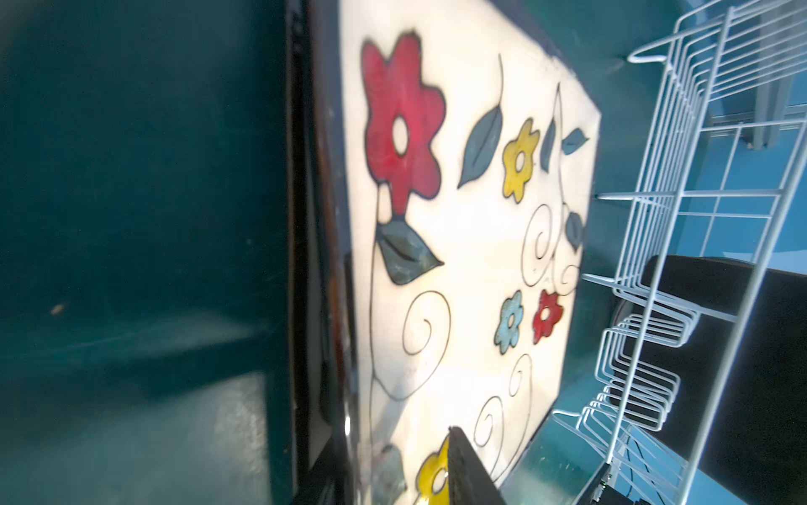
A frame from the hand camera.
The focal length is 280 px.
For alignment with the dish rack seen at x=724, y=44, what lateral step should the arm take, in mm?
right: 228

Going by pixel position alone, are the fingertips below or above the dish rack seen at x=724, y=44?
below

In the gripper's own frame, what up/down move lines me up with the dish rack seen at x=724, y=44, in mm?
up: 136

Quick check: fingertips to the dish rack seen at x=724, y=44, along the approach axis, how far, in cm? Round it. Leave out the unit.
18

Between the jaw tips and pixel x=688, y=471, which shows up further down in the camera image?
pixel x=688, y=471

